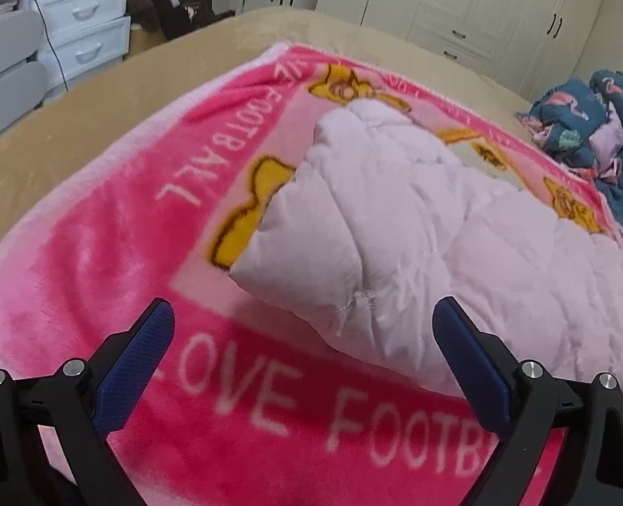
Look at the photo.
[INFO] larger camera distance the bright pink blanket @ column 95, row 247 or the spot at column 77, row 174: spot at column 77, row 174
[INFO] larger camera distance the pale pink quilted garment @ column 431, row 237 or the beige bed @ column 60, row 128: beige bed
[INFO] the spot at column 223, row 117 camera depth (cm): 40.1
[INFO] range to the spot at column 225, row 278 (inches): 10.0
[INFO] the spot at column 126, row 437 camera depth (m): 0.146
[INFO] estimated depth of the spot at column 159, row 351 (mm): 101
